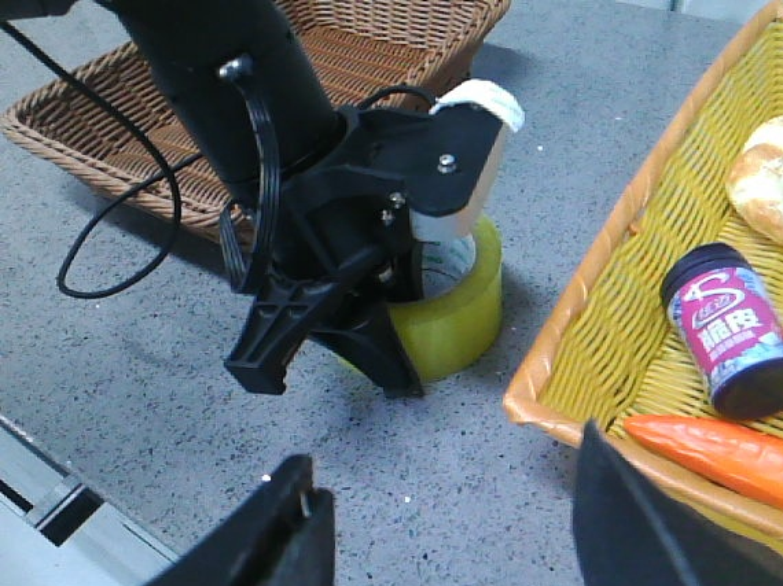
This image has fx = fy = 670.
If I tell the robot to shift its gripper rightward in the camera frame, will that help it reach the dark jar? yes
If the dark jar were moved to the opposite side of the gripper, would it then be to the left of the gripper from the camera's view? yes
